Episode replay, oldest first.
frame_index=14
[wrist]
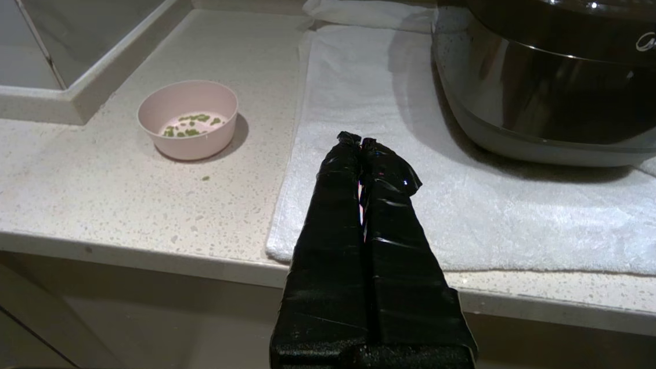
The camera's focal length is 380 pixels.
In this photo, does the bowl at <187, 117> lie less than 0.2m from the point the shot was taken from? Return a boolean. False
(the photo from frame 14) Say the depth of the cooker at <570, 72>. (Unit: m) 0.330
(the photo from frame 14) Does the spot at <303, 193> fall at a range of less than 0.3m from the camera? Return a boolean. False
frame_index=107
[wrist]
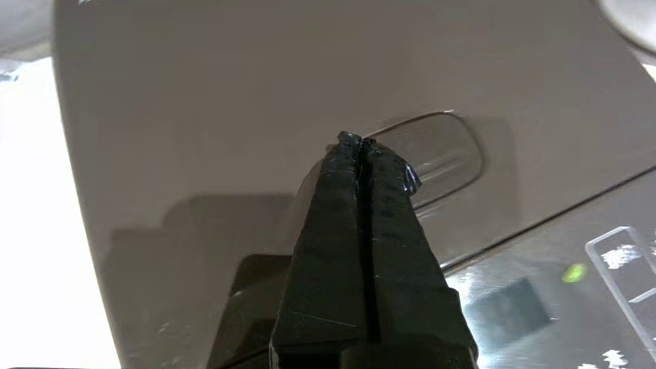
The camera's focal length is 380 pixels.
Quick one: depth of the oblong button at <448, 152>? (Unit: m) 0.155
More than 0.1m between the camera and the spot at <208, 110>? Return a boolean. True
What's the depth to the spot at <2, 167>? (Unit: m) 0.384
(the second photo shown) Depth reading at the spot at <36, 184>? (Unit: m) 0.375
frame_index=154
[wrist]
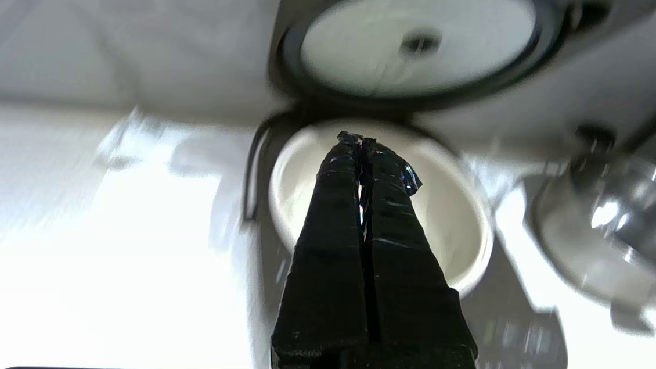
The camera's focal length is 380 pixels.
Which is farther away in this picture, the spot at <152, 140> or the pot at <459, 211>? spot at <152, 140>
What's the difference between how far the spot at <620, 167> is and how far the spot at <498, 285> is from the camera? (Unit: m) 0.333
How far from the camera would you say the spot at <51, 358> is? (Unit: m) 0.385
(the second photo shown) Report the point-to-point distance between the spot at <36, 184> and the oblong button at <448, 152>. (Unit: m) 0.408
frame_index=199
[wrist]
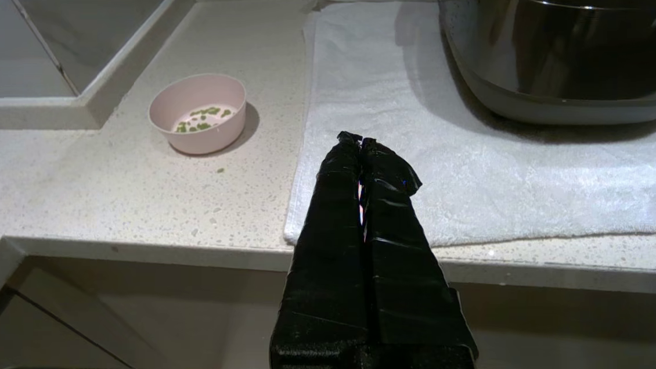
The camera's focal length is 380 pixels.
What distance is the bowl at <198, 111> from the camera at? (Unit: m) 0.513
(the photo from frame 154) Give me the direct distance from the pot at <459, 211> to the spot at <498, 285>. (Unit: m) 0.138
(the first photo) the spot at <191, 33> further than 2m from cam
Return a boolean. False
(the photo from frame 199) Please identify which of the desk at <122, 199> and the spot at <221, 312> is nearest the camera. desk at <122, 199>
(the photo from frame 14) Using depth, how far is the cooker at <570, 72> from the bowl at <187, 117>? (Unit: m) 0.438
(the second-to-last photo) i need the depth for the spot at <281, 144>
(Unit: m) 0.420
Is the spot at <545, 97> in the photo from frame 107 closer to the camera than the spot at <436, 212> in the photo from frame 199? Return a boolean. True
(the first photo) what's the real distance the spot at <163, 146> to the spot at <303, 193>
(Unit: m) 0.176
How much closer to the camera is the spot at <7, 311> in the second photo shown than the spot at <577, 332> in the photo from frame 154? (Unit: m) 0.209
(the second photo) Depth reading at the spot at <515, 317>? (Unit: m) 0.132
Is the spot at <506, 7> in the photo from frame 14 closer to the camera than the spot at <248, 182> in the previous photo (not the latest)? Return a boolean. True
